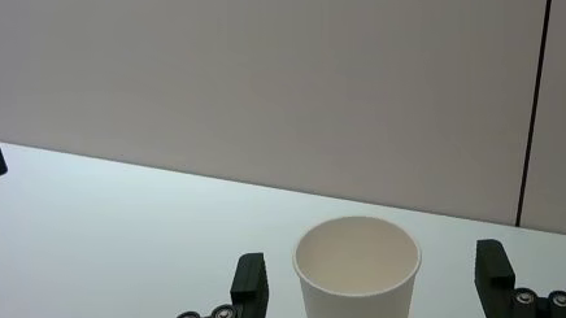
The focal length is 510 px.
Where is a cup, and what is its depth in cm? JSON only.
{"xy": [356, 299], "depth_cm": 34.5}
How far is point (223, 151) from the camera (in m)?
0.68
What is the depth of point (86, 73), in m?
0.69
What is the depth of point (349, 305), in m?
0.35
